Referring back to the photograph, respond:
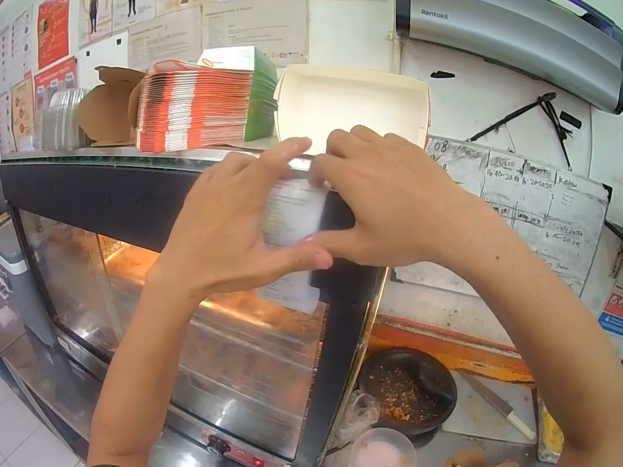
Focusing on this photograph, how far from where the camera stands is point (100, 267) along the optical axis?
46.3 cm

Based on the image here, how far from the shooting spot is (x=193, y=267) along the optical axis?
0.221m

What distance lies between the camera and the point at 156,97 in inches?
12.13

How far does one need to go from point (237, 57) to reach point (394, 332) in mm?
830

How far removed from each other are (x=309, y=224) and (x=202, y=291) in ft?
0.342

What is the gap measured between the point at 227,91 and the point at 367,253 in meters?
0.280

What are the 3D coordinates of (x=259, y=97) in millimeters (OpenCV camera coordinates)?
(-70, -203, 439)

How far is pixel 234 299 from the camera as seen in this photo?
52.7 centimetres

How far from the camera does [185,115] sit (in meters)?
0.320

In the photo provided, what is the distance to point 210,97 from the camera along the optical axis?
330 millimetres

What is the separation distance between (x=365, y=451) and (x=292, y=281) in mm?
586

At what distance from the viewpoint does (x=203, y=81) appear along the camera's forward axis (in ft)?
1.044

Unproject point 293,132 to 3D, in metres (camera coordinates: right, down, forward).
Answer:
(-0.022, -0.141, 0.429)

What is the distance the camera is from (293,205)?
275 millimetres

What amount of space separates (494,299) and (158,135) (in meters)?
0.350

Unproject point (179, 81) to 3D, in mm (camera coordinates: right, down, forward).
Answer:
(-138, -175, 307)

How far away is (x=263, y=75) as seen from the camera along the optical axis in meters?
0.443
